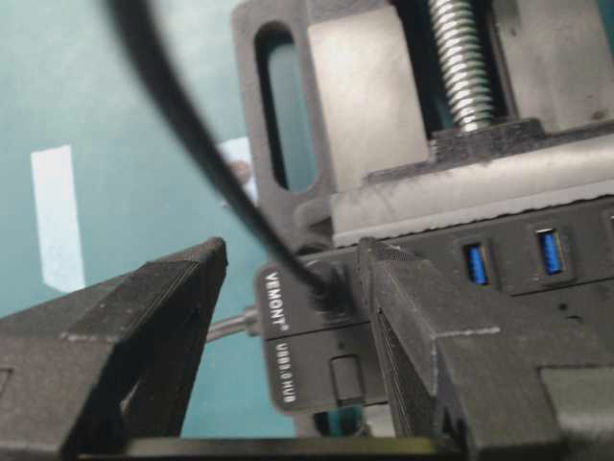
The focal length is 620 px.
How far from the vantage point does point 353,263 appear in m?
0.181

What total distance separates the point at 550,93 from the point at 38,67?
8.26 inches

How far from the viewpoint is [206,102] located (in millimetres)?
257

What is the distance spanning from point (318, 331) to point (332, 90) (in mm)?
87

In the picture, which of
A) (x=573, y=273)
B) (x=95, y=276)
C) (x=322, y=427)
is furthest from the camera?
(x=95, y=276)

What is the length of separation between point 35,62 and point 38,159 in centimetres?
4.4

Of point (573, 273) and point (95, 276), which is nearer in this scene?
point (573, 273)

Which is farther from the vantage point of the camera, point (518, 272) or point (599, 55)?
point (599, 55)

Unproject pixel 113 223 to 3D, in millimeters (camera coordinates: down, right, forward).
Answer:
(-6, -78, 256)

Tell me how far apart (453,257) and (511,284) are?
1.8cm

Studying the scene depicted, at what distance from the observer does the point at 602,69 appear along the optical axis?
0.205 meters

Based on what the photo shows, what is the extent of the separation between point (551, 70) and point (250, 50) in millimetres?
113

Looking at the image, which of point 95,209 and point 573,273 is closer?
point 573,273

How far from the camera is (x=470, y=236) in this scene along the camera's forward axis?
0.177 metres

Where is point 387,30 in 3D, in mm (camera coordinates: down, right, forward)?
(-73, 29, 218)

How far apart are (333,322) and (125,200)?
0.119m

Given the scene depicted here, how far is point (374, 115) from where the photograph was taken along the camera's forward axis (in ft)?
0.703

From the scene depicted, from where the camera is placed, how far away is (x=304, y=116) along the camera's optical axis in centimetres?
25.0

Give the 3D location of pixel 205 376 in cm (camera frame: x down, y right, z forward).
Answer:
(5.3, -3.8, 24.1)

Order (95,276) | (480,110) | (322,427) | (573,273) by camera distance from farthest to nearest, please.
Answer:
(95,276) > (322,427) > (480,110) > (573,273)

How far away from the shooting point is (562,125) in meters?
0.204

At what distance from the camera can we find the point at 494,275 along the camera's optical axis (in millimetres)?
174

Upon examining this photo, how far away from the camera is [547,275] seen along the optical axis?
172 millimetres
